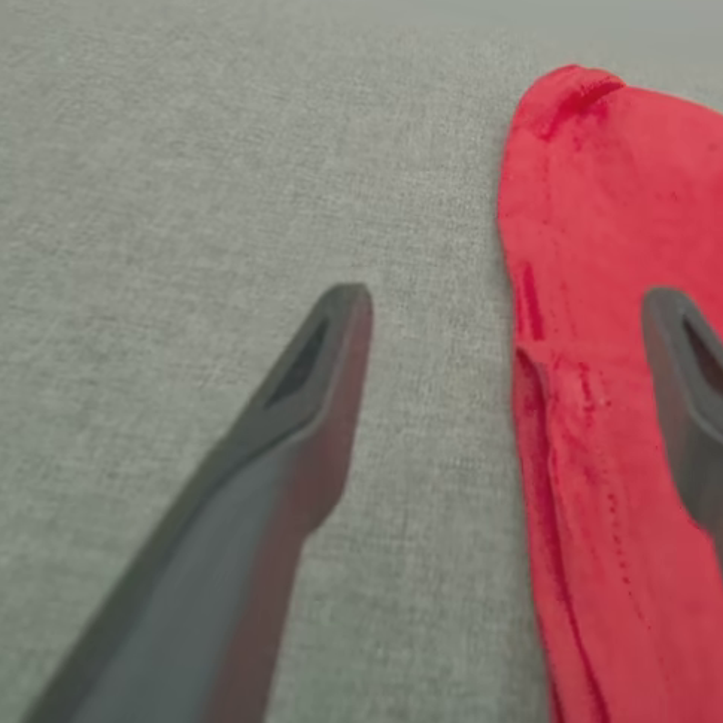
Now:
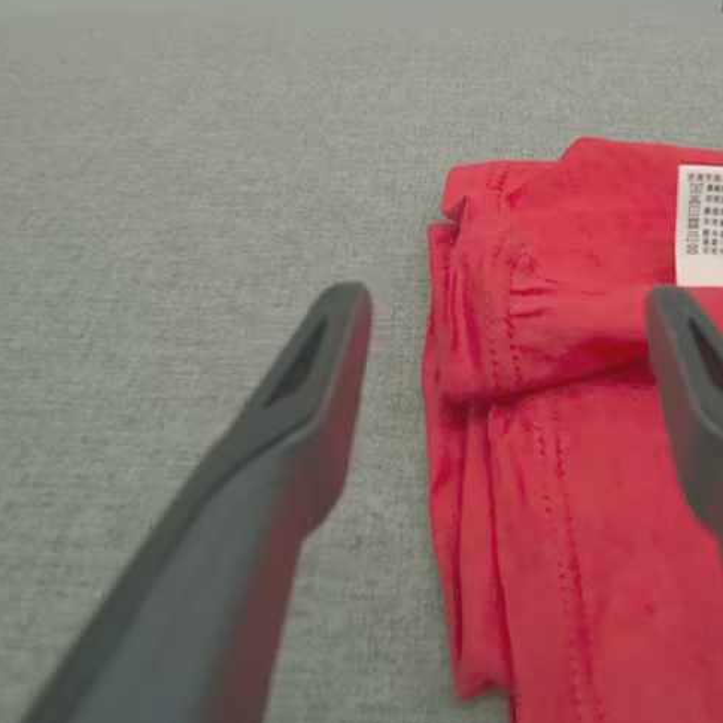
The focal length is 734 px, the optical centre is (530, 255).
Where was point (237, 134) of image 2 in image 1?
[197, 174]
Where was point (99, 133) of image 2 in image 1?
[7, 136]
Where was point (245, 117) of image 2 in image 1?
[210, 146]
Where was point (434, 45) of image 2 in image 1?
[457, 79]
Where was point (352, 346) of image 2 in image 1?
on the gripper
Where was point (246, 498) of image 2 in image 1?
on the gripper
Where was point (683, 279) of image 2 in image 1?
out of view
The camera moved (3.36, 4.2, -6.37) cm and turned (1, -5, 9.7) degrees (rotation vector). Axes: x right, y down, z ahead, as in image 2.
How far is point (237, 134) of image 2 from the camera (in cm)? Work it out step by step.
Match in image 1: (197, 174)
Lens distortion: small
Corrected for the turn = (197, 174) rotated by (-1, 5, -9.7) degrees = (264, 239)
Parallax in y = 239 - 134 = 105 px
Pixels from centre = 239 - 255 = -16 px
Depth = (focal length * move down - pixels from centre * move ahead) / parallax = (734 * 4.2 - (-16) * (-6.37)) / 105 = (3082.8 - 101.92) / 105 = 2980.88 / 105 = 28.4 cm
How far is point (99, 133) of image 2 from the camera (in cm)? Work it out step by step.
Match in image 1: (7, 136)
Lens distortion: too large to triangulate
Depth by eye ≈ 28.9 cm
